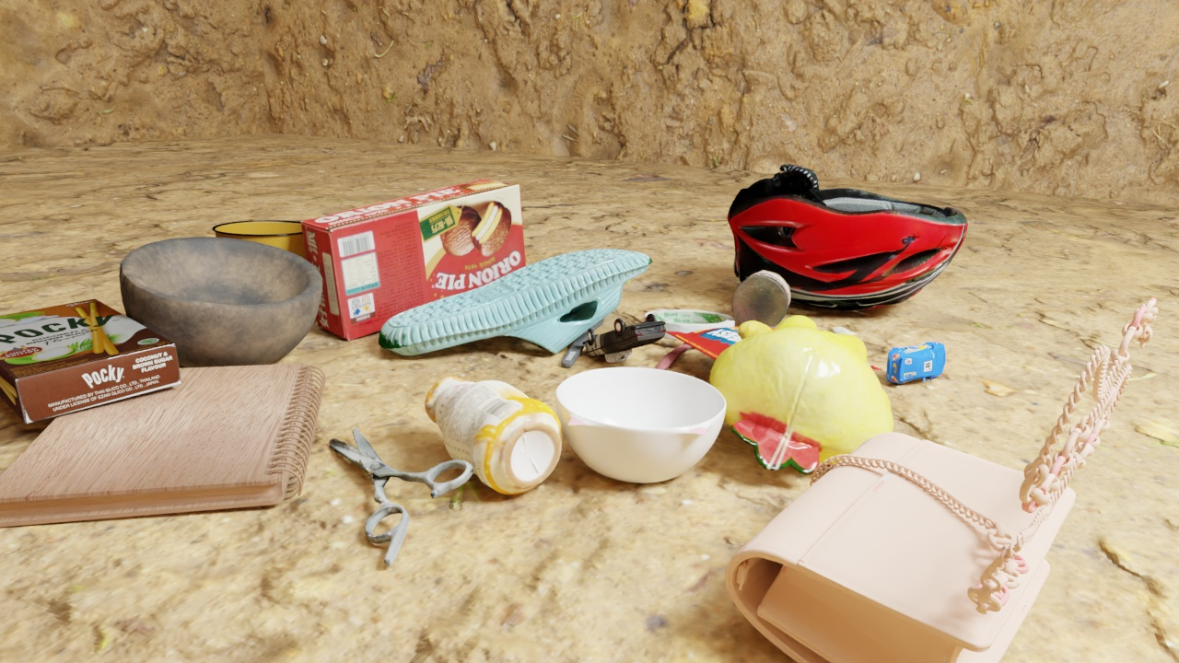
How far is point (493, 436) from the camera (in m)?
0.522
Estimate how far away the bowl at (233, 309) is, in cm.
74.3
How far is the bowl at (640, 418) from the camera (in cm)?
57.2
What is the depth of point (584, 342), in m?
0.834
